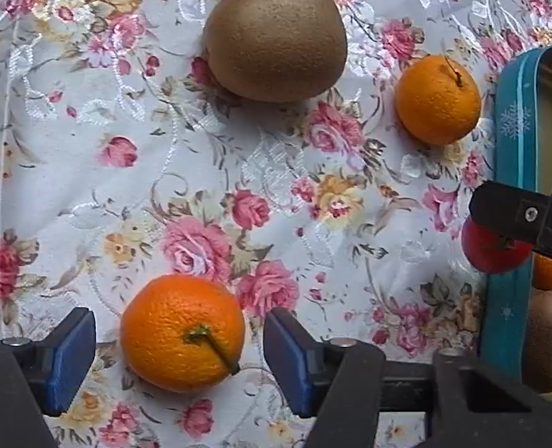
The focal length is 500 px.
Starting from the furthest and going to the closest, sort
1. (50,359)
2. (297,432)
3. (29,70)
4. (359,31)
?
(359,31)
(297,432)
(29,70)
(50,359)

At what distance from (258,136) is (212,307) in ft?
0.264

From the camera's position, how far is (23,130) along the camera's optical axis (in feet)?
0.563

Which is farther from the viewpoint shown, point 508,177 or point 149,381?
point 508,177

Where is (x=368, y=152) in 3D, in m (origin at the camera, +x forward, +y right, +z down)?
(0.230, 0.044, -0.033)

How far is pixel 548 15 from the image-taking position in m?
0.310

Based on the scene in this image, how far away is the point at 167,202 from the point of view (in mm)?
193

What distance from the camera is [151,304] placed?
0.163 m

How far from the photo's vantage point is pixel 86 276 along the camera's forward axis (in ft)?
0.585

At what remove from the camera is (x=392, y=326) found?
22.8cm

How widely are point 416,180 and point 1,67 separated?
0.194 meters

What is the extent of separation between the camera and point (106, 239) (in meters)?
0.182

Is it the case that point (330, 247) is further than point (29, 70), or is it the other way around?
point (330, 247)

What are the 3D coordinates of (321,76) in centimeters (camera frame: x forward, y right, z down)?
(18.9, 1.9, -5.7)

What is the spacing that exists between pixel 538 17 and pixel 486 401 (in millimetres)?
318

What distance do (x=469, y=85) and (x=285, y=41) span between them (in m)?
0.100

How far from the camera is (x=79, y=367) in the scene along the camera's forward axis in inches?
4.49

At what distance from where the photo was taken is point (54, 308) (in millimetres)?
172

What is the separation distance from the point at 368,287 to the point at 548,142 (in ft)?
0.548

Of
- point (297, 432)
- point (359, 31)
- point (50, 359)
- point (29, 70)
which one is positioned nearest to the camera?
point (50, 359)

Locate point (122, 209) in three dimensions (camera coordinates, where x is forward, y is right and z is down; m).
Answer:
(0.186, -0.059, -0.005)

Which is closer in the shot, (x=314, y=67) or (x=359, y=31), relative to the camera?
(x=314, y=67)

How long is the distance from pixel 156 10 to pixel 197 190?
0.081m
